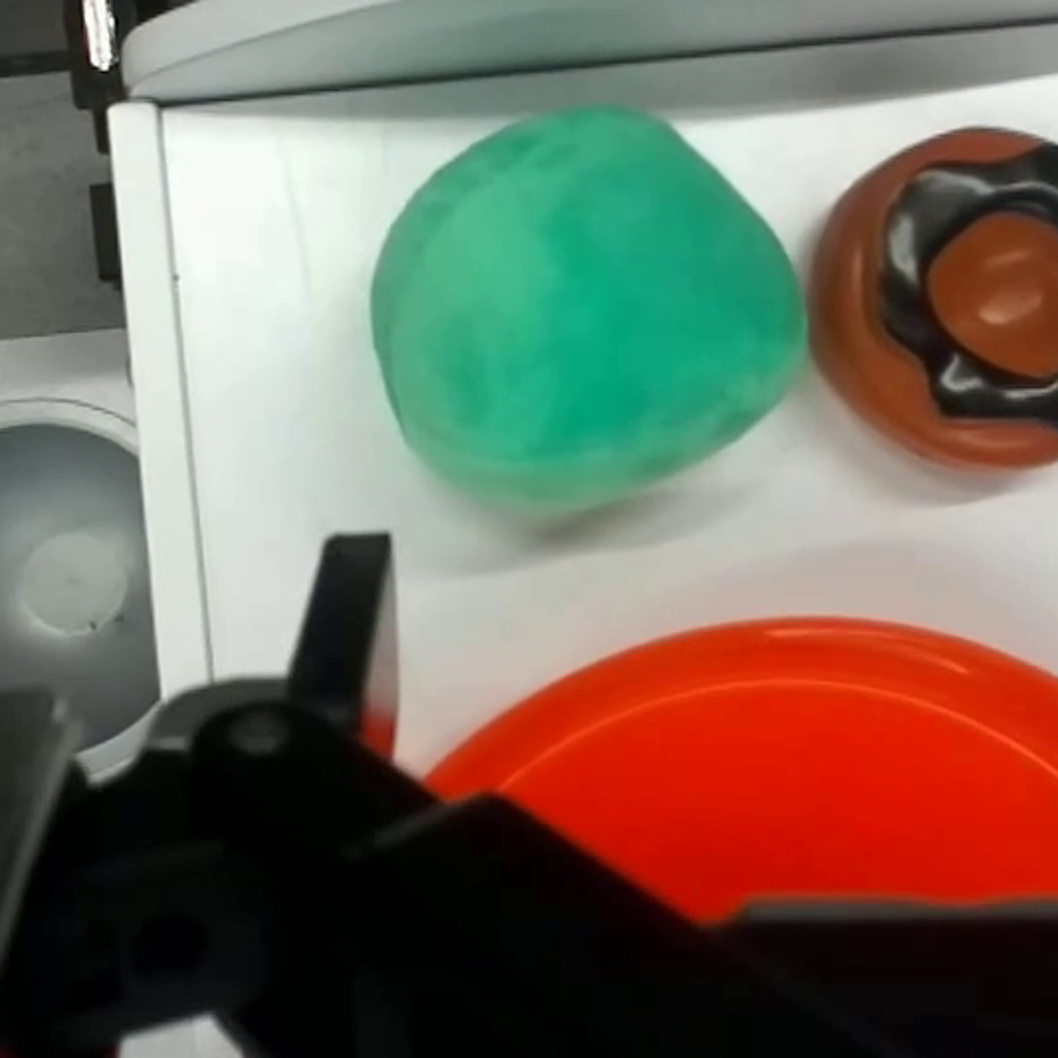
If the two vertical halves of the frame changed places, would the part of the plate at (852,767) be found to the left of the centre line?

Yes

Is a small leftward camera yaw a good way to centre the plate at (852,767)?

No

